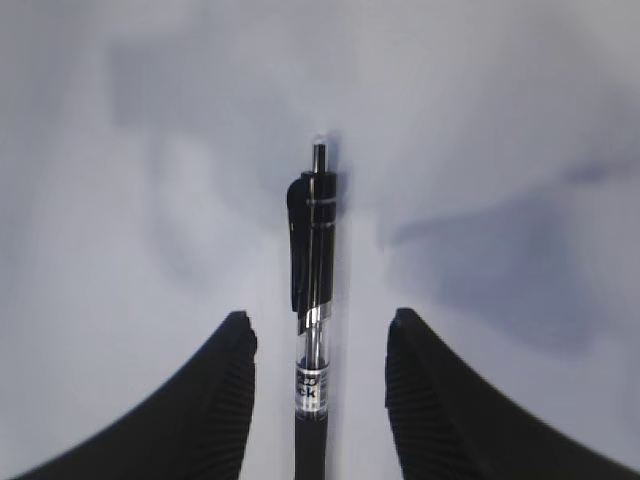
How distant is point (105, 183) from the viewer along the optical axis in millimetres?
179

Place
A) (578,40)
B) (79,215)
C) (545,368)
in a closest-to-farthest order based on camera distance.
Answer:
(578,40)
(545,368)
(79,215)

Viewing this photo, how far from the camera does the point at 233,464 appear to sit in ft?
0.310

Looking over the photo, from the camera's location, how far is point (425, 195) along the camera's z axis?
15.4 cm

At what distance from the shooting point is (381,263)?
162 millimetres

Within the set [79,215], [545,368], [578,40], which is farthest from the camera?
[79,215]

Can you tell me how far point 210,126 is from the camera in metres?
0.164

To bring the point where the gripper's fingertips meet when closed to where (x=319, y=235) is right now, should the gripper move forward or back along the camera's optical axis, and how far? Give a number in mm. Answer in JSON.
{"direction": "forward", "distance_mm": 33}

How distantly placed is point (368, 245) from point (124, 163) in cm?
9.1

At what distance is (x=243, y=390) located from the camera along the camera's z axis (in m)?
0.102

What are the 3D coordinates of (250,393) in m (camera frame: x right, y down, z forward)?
(-0.016, 0.039, 0.110)

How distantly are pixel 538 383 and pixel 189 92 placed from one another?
149 mm

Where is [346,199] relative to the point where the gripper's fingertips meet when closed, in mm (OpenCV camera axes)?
(9, -32, 39)

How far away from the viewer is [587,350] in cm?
15.5

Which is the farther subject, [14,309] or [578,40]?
[14,309]

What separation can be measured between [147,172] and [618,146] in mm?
149

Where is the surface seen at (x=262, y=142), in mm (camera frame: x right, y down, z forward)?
(-20, -26, 162)

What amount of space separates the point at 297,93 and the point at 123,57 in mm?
61

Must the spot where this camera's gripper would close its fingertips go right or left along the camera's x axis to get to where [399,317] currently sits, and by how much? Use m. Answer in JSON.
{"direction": "right", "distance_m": 0.019}

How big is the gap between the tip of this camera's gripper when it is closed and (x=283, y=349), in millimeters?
63

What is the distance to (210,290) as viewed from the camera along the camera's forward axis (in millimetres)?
180

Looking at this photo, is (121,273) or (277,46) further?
(121,273)

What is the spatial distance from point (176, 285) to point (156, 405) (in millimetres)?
110

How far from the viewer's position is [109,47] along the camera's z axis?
16.6cm

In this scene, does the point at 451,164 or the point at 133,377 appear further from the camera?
the point at 133,377

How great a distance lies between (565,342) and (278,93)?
120 millimetres

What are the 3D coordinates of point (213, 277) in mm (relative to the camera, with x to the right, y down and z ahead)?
(-39, 21, 178)
